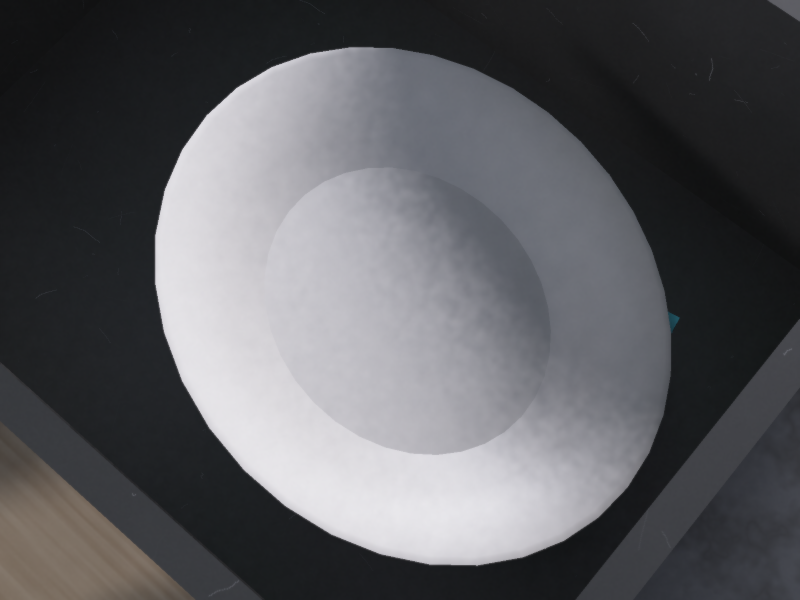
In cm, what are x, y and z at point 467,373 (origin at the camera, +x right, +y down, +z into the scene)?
(2.7, 2.9, 51.8)

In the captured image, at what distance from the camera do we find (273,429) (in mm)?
467

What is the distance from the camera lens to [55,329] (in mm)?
620

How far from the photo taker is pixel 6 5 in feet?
2.035

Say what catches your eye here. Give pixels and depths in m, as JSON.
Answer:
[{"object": "plate", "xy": [413, 306], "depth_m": 0.521}]

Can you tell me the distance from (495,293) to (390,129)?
0.263ft

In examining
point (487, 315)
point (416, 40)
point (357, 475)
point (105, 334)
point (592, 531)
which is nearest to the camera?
point (357, 475)

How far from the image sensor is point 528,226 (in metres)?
0.555

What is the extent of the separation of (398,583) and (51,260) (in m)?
0.226

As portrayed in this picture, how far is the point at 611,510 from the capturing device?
0.581 m

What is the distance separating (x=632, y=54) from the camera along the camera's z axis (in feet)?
1.864

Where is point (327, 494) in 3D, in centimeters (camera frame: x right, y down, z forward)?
(-2.5, 6.8, 46.2)

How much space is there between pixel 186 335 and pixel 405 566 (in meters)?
0.173

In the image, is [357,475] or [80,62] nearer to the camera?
[357,475]

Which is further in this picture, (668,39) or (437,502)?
(668,39)

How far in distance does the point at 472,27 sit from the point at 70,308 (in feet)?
0.785

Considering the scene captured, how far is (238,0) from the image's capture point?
675 millimetres

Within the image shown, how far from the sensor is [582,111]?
0.644 metres
